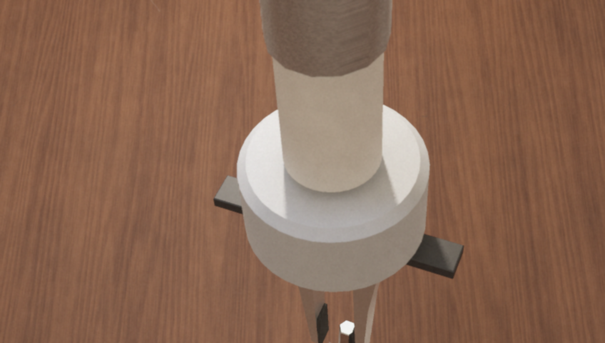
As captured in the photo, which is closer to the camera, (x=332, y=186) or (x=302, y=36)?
(x=302, y=36)

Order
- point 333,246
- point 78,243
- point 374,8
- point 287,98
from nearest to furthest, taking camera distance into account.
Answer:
point 374,8 < point 287,98 < point 333,246 < point 78,243

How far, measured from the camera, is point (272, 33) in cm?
34.1

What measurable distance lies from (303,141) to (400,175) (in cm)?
4.9

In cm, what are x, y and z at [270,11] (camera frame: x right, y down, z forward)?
(-1.1, -5.3, 33.4)

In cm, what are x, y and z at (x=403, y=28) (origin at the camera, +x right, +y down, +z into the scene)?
(8.2, -11.6, 81.5)

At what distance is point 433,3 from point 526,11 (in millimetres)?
76

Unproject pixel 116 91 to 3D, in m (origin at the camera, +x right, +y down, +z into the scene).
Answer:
(-0.145, -0.063, 0.782)

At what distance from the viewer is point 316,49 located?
1.096 ft

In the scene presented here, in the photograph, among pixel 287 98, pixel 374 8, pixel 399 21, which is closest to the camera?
pixel 374 8

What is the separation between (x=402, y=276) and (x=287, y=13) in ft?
1.358

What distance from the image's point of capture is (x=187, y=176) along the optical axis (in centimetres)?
74.8

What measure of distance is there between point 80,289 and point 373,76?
0.408 m

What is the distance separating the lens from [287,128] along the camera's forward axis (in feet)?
1.243

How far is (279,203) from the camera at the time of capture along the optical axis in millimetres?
397

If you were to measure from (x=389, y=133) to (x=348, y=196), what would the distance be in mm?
37

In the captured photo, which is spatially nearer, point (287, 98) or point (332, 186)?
point (287, 98)

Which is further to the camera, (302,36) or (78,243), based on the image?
(78,243)

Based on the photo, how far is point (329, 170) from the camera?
1.263 feet

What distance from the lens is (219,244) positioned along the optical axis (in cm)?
72.3

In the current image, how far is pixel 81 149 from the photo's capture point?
0.757 meters

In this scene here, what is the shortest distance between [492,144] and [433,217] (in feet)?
0.259

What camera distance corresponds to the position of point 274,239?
40.1cm
